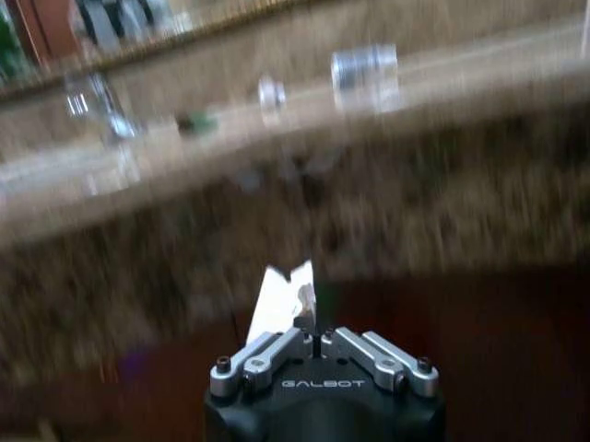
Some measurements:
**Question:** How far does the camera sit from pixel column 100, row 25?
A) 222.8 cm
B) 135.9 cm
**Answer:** B

